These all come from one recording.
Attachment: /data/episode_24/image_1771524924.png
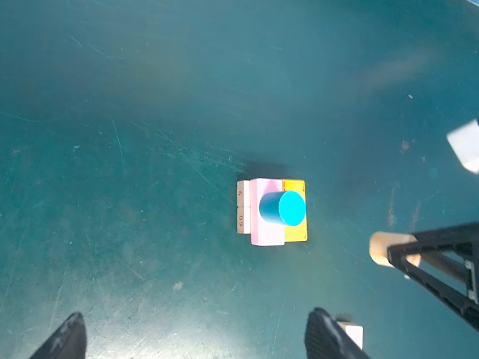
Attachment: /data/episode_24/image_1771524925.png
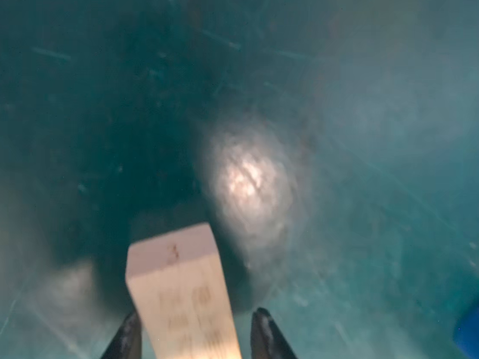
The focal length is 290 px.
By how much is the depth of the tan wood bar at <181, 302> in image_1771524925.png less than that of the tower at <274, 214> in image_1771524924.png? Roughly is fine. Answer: 7 inches.
